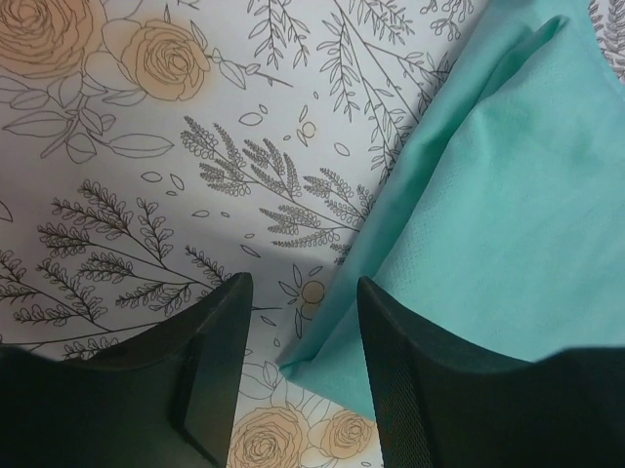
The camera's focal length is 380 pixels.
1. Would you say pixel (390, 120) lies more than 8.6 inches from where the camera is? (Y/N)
N
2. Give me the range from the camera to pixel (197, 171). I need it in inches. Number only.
5.5
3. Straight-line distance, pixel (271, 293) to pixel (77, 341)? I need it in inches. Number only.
2.8
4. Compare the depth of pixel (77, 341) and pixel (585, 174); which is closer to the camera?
pixel (77, 341)
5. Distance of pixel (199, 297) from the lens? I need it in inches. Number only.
5.8
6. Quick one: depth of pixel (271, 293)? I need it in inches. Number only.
6.2
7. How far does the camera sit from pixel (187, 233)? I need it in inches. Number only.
5.6
